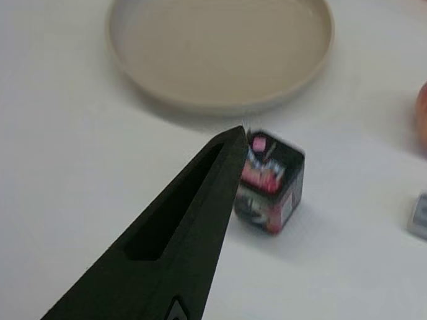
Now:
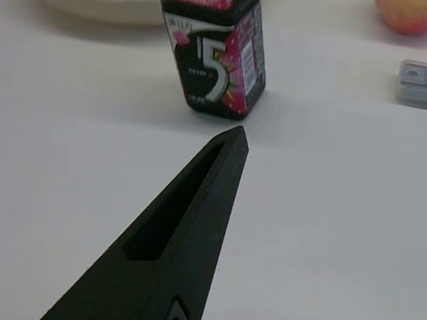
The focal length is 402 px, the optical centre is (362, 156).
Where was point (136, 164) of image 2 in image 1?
hidden
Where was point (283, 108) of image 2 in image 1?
[311, 225]
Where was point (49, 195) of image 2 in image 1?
hidden
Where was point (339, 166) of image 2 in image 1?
[344, 295]
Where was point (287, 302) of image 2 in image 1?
out of view
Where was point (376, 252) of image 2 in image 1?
out of view
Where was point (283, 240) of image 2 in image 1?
out of view
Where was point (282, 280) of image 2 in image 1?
out of view
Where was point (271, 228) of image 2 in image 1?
out of view
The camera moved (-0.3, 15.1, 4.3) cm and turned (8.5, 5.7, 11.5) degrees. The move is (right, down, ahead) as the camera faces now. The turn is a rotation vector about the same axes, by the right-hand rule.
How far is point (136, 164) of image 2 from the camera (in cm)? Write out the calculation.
Match in image 1: hidden, so can't triangulate
Depth ≈ 23.1 cm
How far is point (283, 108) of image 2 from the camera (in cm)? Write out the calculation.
Match in image 1: (311, 225)
Lens distortion: small
With the camera's turn undone = (311, 225) rotated by (-8.5, -5.7, -11.5) degrees = (289, 303)
Parallax in y = 303 − 108 = 195 px
Pixels from centre = 303 − 156 = 147 px
Depth = (focal length × move down − pixels from centre × move ahead) ÷ parallax = (402 × 15.1 − 147 × 4.3) ÷ 195 = (6070.2 − 632.1) ÷ 195 = 5438.1 ÷ 195 = 27.9 cm
